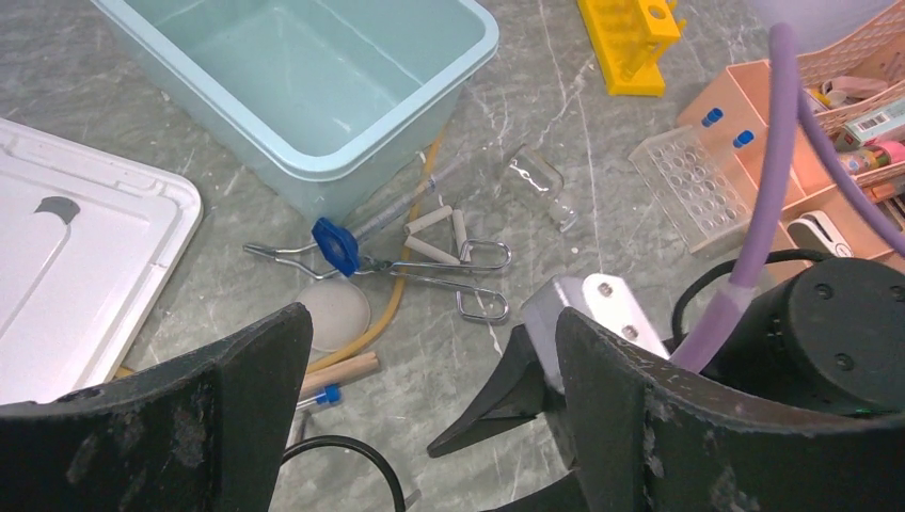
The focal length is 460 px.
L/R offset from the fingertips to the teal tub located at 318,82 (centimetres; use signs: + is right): -14
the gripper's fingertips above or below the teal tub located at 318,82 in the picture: below
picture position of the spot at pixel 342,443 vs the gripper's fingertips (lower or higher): lower
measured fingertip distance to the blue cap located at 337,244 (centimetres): 25
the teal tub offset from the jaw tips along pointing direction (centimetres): 37
